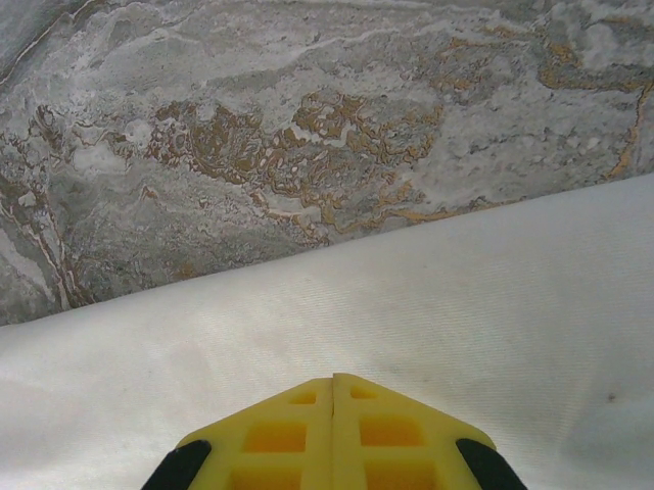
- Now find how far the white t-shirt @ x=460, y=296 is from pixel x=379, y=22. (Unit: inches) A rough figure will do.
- around 3 inches
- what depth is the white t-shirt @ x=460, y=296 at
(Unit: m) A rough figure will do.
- around 0.10 metres
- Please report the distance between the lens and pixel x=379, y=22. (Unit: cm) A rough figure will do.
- around 12 centimetres
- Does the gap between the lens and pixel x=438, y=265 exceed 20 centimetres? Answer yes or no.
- no
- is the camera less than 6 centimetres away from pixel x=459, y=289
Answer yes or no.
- no
